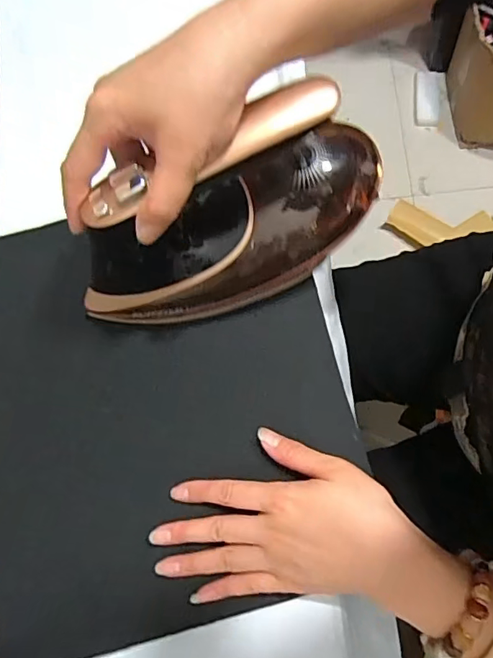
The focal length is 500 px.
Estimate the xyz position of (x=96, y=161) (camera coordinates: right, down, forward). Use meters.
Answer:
(-0.082, -0.099, 0.313)

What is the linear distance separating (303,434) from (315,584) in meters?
0.110

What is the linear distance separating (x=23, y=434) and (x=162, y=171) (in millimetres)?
264

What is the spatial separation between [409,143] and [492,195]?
24.8 centimetres

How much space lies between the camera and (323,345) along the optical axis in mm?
400

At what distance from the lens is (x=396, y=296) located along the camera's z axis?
1.779 feet

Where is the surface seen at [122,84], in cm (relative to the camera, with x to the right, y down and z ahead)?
(-6.2, -13.2, 28.6)

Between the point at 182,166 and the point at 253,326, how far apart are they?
164 mm

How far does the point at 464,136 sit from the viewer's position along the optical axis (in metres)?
1.171

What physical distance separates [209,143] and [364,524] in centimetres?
25.5

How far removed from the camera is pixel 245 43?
26.9 centimetres

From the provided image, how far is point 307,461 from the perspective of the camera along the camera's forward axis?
14.12 inches

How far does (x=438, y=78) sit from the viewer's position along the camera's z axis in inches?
46.46

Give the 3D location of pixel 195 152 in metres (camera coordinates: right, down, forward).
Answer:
(-0.023, -0.099, 0.288)

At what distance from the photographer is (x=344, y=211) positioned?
1.246ft

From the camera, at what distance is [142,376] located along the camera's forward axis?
0.444 meters

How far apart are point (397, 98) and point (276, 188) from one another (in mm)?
1016

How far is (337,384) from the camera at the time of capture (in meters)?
0.394
